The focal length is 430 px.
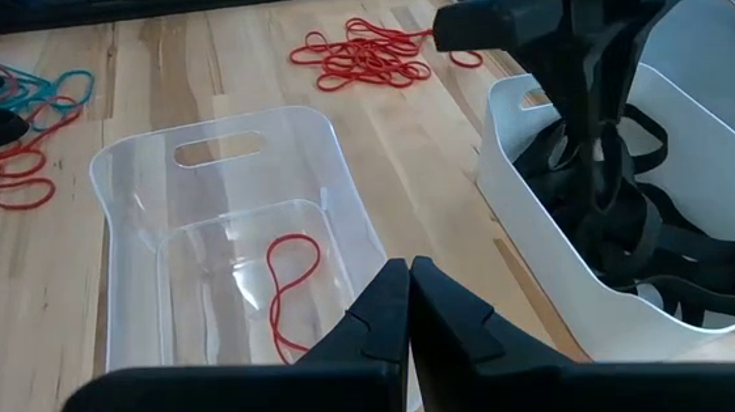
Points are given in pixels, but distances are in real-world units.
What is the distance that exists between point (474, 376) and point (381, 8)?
536 millimetres

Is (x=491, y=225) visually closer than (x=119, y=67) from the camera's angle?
Yes

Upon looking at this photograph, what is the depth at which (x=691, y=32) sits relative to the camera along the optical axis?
2288 mm

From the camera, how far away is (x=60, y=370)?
243 millimetres

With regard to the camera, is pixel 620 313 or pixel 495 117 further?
pixel 495 117

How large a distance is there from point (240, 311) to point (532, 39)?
8.77 inches

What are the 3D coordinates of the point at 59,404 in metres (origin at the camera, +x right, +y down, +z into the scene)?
(-0.168, 0.108, 0.231)

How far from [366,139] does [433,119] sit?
0.223ft

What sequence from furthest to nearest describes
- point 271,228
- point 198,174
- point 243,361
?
1. point 271,228
2. point 198,174
3. point 243,361

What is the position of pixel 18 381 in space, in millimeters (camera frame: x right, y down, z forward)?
(-195, 98, 239)

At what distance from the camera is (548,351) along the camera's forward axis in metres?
0.06

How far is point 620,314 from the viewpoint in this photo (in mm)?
213

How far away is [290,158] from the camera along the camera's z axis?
12.11 inches

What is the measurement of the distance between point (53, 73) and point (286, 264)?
335 millimetres

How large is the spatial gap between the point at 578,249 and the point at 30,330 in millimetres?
345

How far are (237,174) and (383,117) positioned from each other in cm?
15.2

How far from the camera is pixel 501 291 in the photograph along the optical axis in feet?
0.93

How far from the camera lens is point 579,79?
225mm

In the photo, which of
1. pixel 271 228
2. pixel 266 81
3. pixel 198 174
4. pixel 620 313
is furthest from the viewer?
pixel 266 81

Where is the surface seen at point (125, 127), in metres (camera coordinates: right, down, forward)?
(-0.213, -0.069, 0.374)

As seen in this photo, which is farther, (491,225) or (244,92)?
(244,92)

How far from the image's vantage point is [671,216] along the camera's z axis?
1.000ft

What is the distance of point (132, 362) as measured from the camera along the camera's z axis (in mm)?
246
